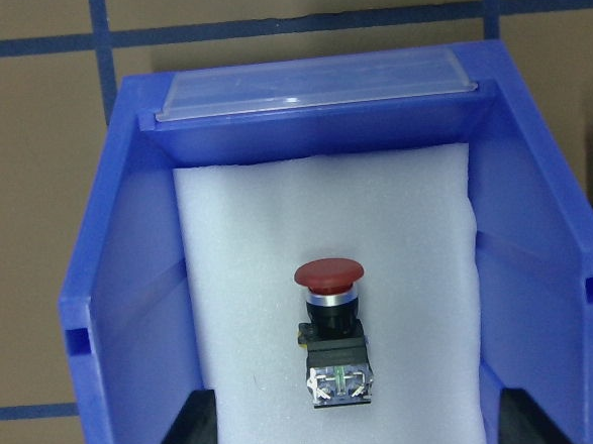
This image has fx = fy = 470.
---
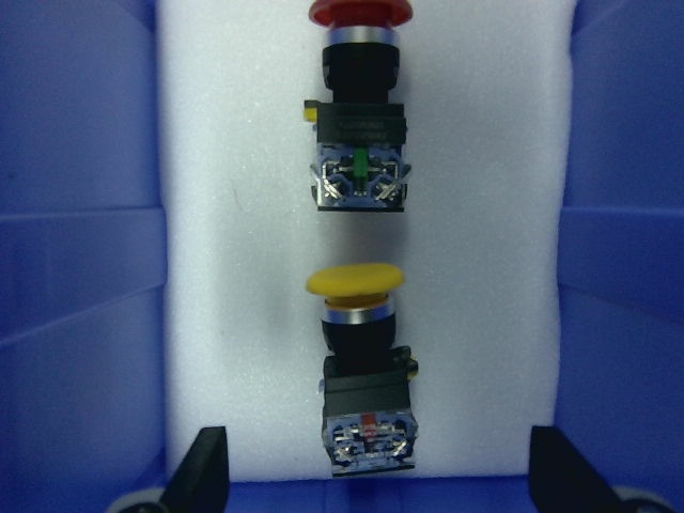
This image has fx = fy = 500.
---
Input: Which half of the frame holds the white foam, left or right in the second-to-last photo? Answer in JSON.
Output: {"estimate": "right"}
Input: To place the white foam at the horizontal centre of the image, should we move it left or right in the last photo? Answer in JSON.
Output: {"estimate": "left"}
